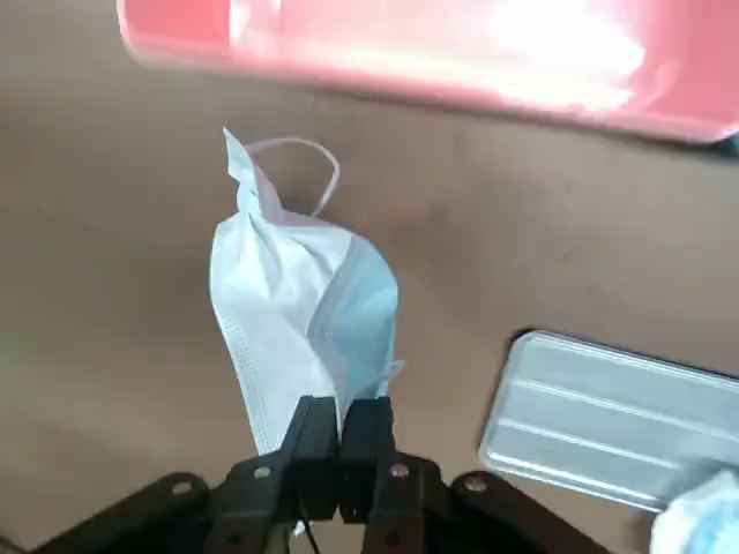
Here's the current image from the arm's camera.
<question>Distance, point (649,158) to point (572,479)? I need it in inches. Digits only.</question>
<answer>10.9</answer>
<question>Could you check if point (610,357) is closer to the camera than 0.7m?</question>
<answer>yes</answer>
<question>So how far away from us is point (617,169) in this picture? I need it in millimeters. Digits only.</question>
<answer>290</answer>
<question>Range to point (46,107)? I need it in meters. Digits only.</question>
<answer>0.364</answer>
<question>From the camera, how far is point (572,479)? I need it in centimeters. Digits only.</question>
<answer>39.3</answer>
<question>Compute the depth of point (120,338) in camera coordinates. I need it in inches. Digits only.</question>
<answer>17.7</answer>
